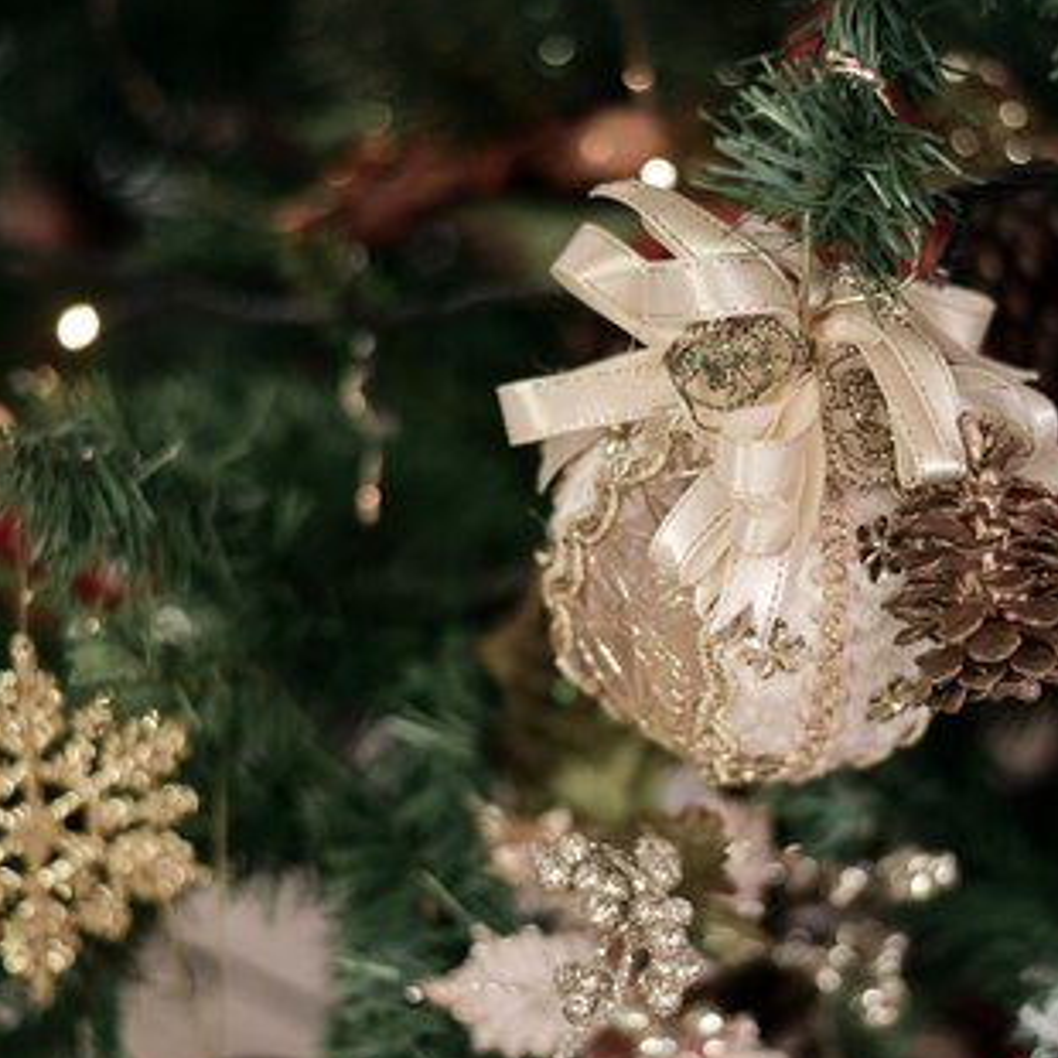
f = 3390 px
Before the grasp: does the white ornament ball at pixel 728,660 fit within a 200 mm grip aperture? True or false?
True.
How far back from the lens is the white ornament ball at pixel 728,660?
678 mm.
